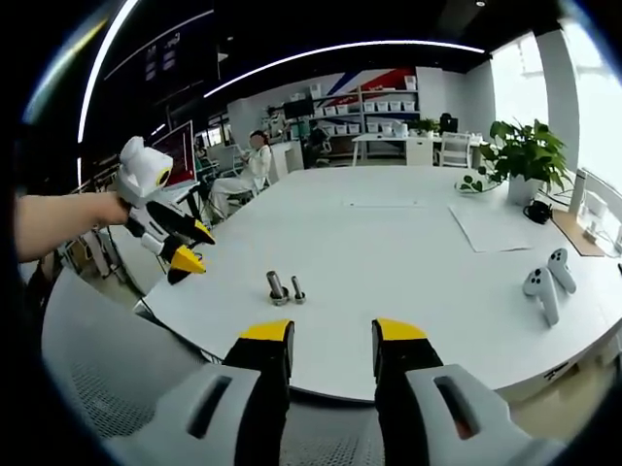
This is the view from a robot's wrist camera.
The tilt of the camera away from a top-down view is 61 deg.
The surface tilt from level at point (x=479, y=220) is 0 deg.
